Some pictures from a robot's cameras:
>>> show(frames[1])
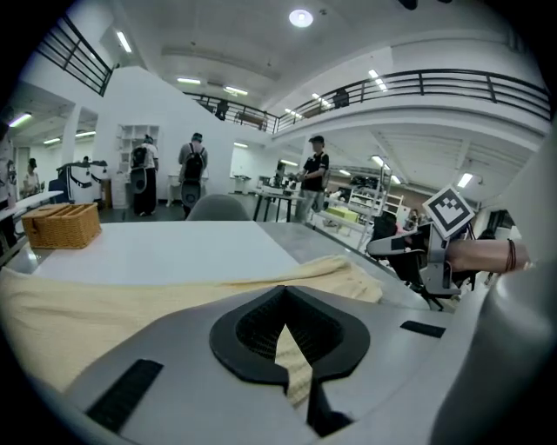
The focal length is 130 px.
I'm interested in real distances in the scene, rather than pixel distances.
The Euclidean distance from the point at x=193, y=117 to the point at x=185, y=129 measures 0.4 m.
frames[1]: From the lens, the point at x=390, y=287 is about 0.3 m away.
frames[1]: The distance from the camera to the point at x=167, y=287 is 0.2 m.
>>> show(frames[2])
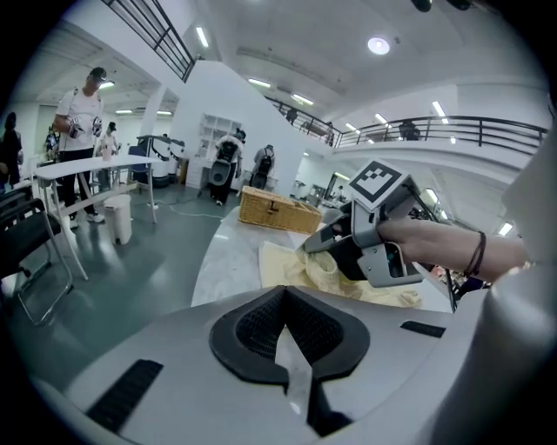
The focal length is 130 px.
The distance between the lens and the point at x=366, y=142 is 3.9 m.
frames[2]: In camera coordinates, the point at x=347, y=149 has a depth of 4.3 m.
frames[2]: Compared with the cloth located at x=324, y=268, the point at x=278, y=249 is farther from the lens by 0.1 m.
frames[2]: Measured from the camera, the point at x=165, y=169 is 2.3 m away.
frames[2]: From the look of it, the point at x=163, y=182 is 2.2 m from the camera.
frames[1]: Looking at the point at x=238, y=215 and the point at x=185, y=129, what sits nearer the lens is the point at x=238, y=215.
